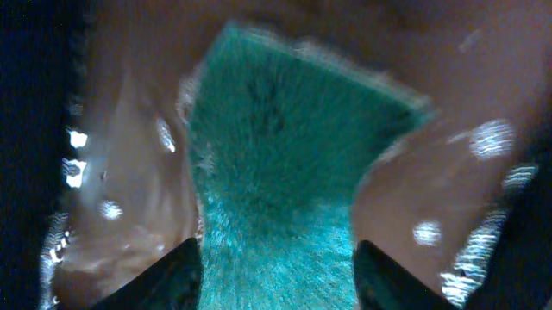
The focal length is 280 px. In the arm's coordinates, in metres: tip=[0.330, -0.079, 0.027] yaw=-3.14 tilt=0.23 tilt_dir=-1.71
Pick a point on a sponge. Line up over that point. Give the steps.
Sponge: pixel (276, 164)
Spot straight below the gripper: (274, 237)
Error right in the picture ≈ 0.000 m
Error up in the picture ≈ 0.028 m
Picture right, in the arm's axes = (cos(yaw), sin(yaw)) = (cos(-3.14), sin(-3.14)) = (-1.000, -0.002)
Picture up, in the arm's axes = (-sin(yaw), cos(yaw)) = (0.002, -1.000)
Move = error right × picture right + error up × picture up = 0.000 × (-1.000, -0.002) + 0.028 × (0.002, -1.000) = (0.000, -0.028) m
Target = tip + move = (0.330, -0.079) + (0.000, -0.028) = (0.330, -0.107) m
Distance to move = √(0.000² + (-0.028)²) = 0.028 m
Already lined up (within 0.02 m)? 0.028 ≥ 0.02, so no
